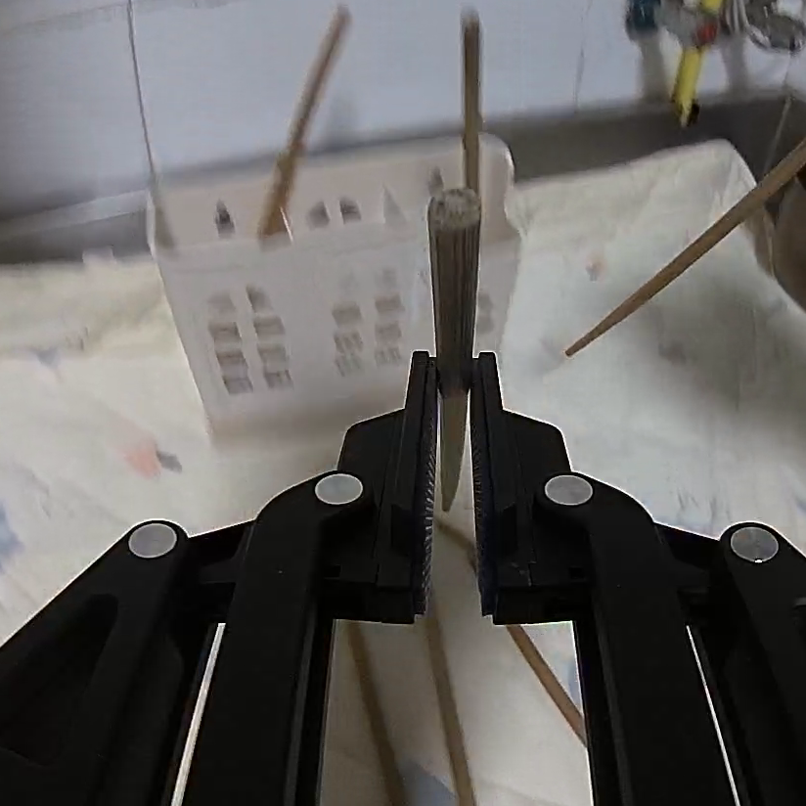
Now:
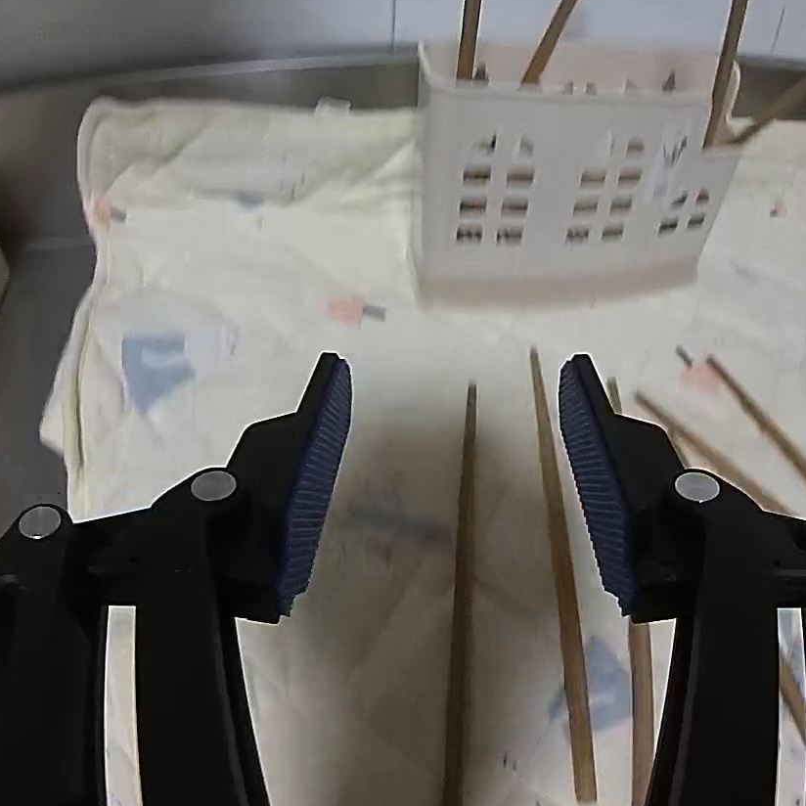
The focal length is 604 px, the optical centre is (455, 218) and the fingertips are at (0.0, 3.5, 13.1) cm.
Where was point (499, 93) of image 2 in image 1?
[223, 256]
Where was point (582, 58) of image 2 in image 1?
[332, 177]
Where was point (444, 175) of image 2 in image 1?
[192, 336]
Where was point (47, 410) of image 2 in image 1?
out of view
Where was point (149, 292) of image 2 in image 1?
out of view
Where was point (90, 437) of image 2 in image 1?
out of view
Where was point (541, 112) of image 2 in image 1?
[272, 266]
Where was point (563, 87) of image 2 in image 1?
[315, 211]
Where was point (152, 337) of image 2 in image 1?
out of view
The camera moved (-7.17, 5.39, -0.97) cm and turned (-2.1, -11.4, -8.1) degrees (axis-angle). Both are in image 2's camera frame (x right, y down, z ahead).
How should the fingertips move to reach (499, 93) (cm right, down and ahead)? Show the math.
Match in image 1: (223, 256)
Lens distortion: too large to triangulate
Depth by eye ≈ 27.3 cm
Right of the camera ≈ 2.0 cm
Down from the camera ≈ -5.8 cm
Offset = (right, down, depth) − fingertips = (2.0, -5.8, 27.3) − (0.0, 3.5, 13.1) = (2.0, -9.3, 14.2) cm
Between the fingers? no
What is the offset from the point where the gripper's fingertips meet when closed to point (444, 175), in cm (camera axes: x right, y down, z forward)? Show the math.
Match in image 1: (192, 336)
Lens distortion: too large to triangulate
Depth by eye ≈ 30.2 cm
Right of the camera = (x − centre x) × depth ÷ focal length = (444 − 455) × 30.2 ÷ 604 = -0.5 cm
Down from the camera = (y − centre y) × depth ÷ focal length = (175 − 218) × 30.2 ÷ 604 = -2.1 cm
Offset = (right, down, depth) − fingertips = (-0.5, -2.1, 30.2) − (0.0, 3.5, 13.1) = (-0.5, -5.6, 17.1) cm
Between the fingers? no
